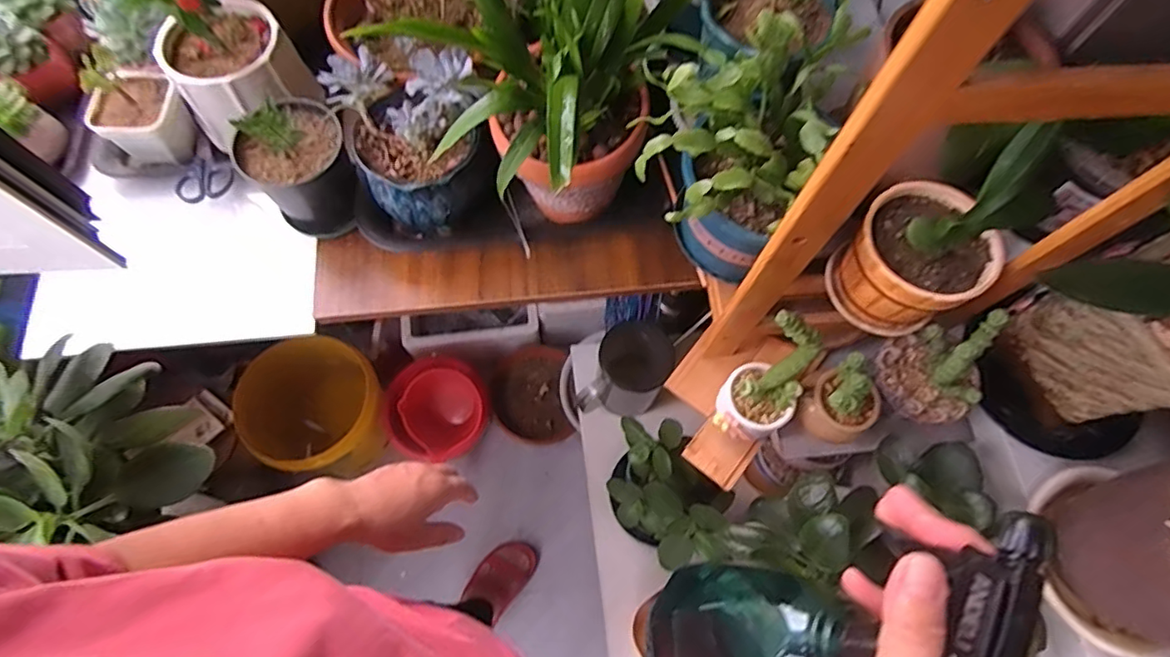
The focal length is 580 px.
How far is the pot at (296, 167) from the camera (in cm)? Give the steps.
Opposite edges: (304, 97), (304, 234)
Actual span ≈ 14.4 cm
Span in the image = 234 - 97 = 137 px
Distance = focal length × actual span / span in the image = 580 × 14.4 / 137 = 61.0 cm
